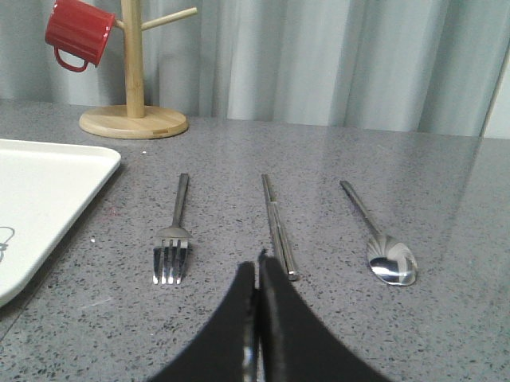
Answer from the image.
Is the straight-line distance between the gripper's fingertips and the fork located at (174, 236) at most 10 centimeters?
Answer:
No
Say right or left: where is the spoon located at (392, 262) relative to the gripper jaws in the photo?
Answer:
right
